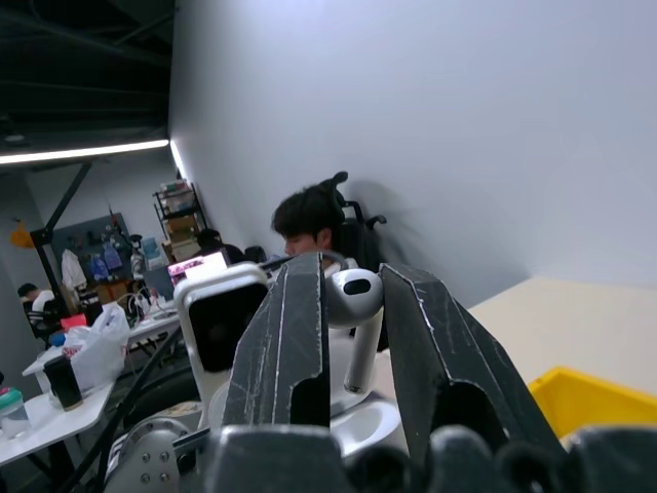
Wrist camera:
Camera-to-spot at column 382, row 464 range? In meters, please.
0.050
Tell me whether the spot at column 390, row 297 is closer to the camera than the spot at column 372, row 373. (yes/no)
Yes
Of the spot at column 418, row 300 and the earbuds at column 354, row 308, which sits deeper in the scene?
earbuds at column 354, row 308
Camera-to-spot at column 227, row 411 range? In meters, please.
0.058
